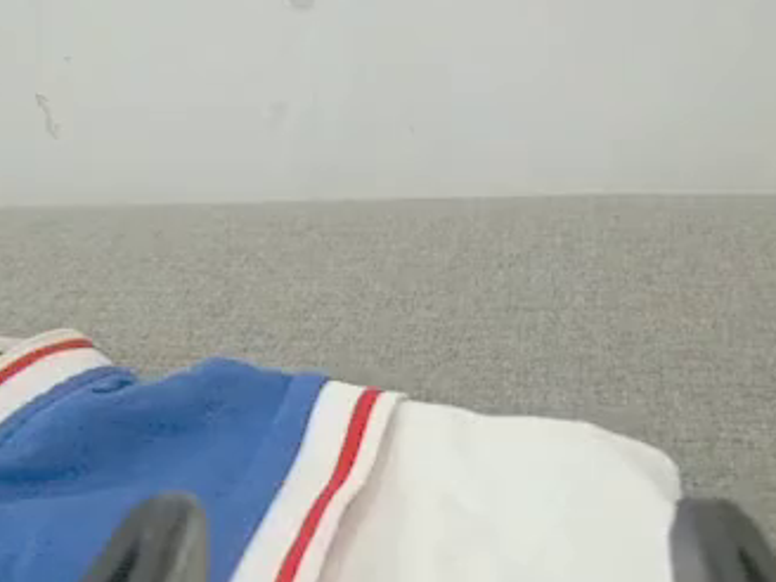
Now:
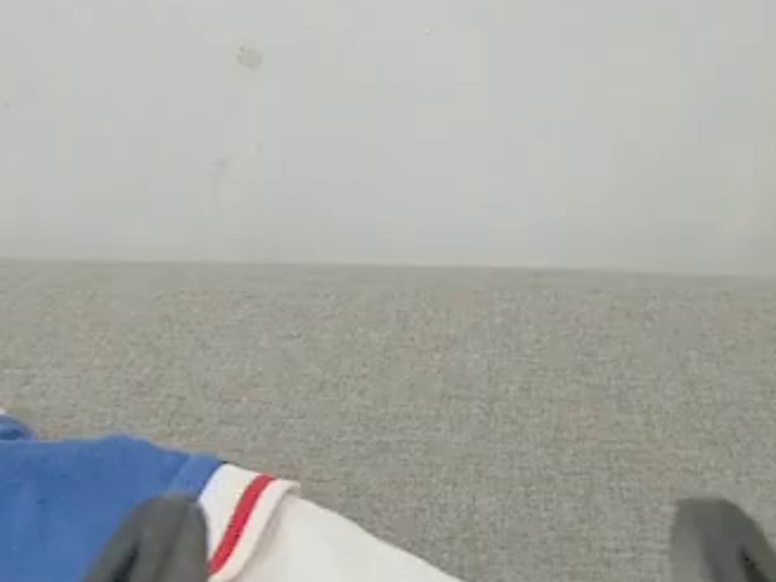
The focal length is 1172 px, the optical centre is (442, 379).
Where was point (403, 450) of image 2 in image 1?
[473, 357]
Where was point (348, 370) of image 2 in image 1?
[415, 287]
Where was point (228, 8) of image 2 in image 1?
out of view
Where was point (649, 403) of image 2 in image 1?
[715, 308]
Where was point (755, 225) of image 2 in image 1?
out of view
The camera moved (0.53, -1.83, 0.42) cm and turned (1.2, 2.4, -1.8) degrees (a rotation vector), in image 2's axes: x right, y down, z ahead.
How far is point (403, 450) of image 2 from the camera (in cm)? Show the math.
Match in image 1: (473, 357)
Lens distortion: small
Without the rotation = (473, 357) rotated by (-1.2, -2.4, 1.8) degrees = (424, 382)
Parallax in y = 382 - 450 = -68 px
Pixels from centre = 382 - 379 = 3 px
Depth = (focal length * move down - pixels from centre * move ahead) / parallax = (1172 * (-1.83) - 3 * 0.42) / (-68) = (-2144.76 - 1.26) / (-68) = -2146.02 / (-68) = 31.6 cm
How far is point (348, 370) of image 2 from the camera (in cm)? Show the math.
Match in image 1: (415, 287)
Lens distortion: small
Without the rotation = (415, 287) rotated by (-1.2, -2.4, 1.8) degrees = (368, 310)
Parallax in y = 310 - 370 = -60 px
Pixels from centre = 310 - 379 = -69 px
Depth = (focal length * move down - pixels from centre * move ahead) / parallax = (1172 * (-1.83) - (-69) * 0.42) / (-60) = (-2144.76 - (-28.98)) / (-60) = -2115.78 / (-60) = 35.3 cm
